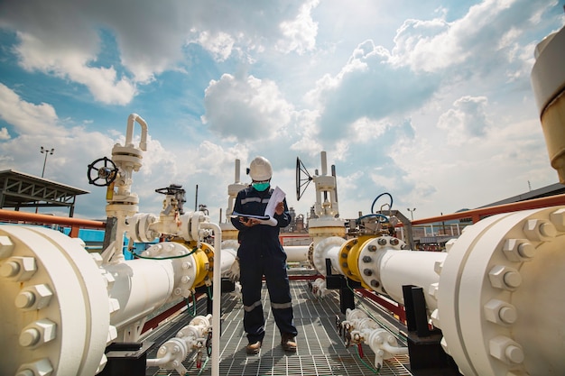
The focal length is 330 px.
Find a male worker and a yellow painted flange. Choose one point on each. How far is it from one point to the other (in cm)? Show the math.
Male worker: pixel (263, 260), depth ≈ 291.2 cm
Yellow painted flange: pixel (353, 258), depth ≈ 316.4 cm
Offset in the image plane ≈ 84.1 cm
Depth offset = 316.4 - 291.2 = 25.2 cm
Distance = √(offset in the image plane² + depth offset²) = √(84.1² + 25.2²) = 87.8 cm
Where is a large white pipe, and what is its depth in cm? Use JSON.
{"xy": [139, 290], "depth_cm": 213.1}
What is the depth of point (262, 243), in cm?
292.6
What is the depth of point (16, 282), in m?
1.285
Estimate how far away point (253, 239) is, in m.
2.918
